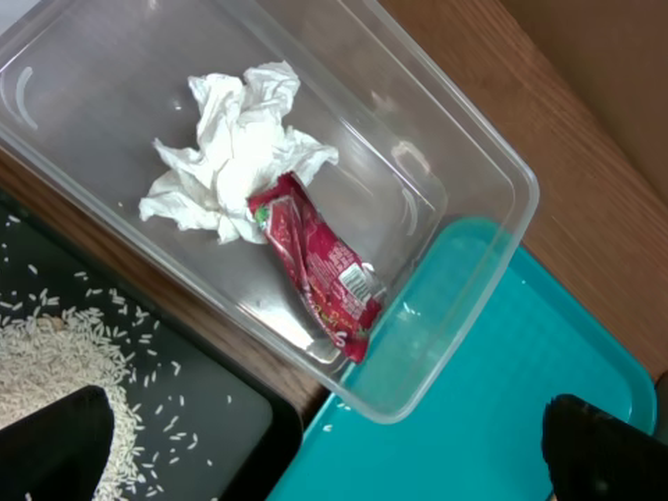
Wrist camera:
Query: How far away from the viewer does the point at [138, 391] sit? Roughly is fine.
Result: The depth is 11 in.
Query: Tell me the distance between the point at [302, 124] and the point at [138, 391]. Roughly is fine.
Result: It comes to 9 in.
Query: Where along the depth axis is the point at [483, 395], counting from the camera? Roughly is fine.
Result: 15 in from the camera.
Query: How far away from the viewer does the point at [368, 279] sit? Roughly is fine.
Result: Its depth is about 14 in.
Query: What distance separates the point at [105, 110] from the camera? Roughly is fine.
Result: Roughly 12 in.
Query: Under 2.2 in from the camera, the point at [43, 457]? Reply YES or NO.
Result: NO
Query: Is the camera more than 5.3 in away from the point at [16, 241]? Reply YES or NO.
Result: YES
